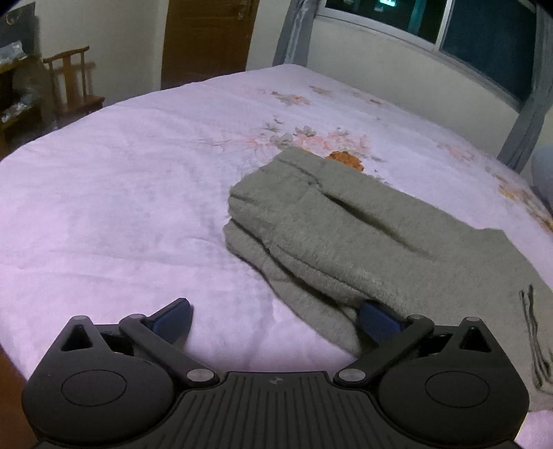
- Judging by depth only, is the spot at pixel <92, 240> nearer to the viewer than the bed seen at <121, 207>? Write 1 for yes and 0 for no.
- 1
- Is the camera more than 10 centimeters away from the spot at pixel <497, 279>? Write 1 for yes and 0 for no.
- 1
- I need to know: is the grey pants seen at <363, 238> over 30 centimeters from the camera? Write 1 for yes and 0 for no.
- 0
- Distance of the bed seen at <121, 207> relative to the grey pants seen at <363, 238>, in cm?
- Approximately 19.9 centimeters.
